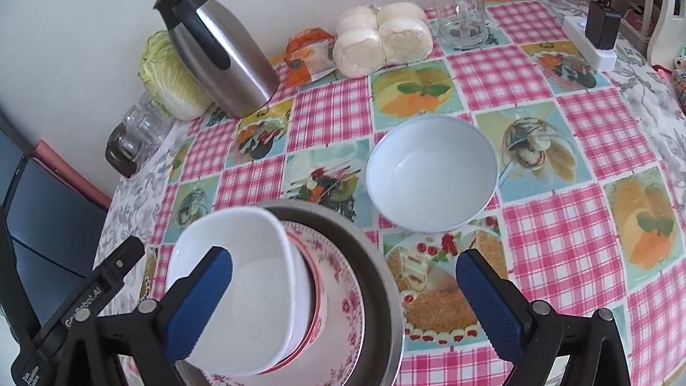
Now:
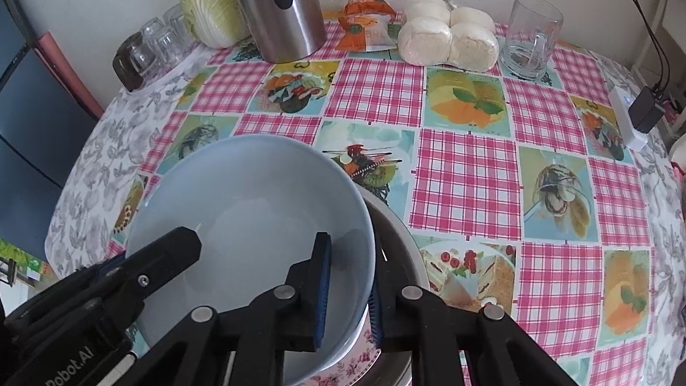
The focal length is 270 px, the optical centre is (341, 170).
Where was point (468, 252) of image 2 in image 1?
[445, 237]
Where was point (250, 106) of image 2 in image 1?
[226, 163]
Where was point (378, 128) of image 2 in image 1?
[335, 147]
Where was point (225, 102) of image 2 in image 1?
[206, 165]
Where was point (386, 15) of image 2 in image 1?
[324, 41]
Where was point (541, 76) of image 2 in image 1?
[485, 39]
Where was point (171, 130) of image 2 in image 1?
[168, 202]
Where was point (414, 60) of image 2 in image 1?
[356, 73]
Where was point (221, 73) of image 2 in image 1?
[199, 141]
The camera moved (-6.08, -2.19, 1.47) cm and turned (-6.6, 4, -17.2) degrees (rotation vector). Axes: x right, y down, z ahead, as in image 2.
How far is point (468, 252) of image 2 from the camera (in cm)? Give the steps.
In image 1: (445, 237)
Lens distortion: too large to triangulate
Depth: about 22.9 cm
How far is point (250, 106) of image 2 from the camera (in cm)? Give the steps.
In image 1: (226, 163)
Lens distortion: too large to triangulate
Depth: about 37.4 cm
